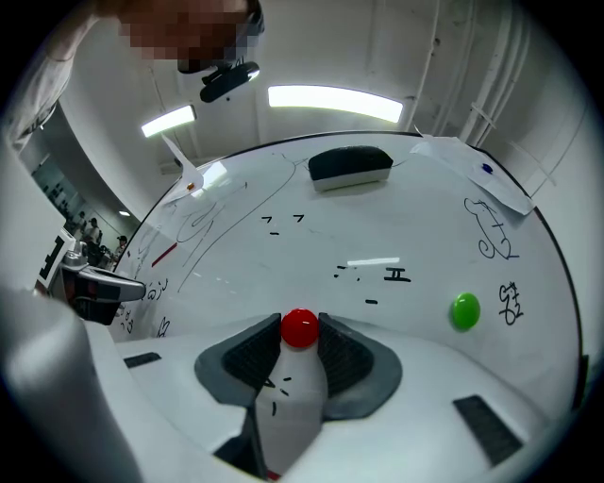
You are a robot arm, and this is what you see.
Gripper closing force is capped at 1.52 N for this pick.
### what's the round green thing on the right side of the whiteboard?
It's a green whiteboard magnet.

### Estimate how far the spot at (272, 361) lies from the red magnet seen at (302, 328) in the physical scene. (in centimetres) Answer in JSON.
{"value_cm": 3.5}

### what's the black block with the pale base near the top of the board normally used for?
wiping marker off the board

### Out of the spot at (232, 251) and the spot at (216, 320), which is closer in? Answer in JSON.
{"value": "spot at (216, 320)"}

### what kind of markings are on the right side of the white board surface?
black handwritten scribbles and characters

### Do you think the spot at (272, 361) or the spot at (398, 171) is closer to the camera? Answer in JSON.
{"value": "spot at (272, 361)"}

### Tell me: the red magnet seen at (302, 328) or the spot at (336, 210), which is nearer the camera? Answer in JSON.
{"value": "red magnet seen at (302, 328)"}

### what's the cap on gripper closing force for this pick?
The closing force is capped at 1.52 N.

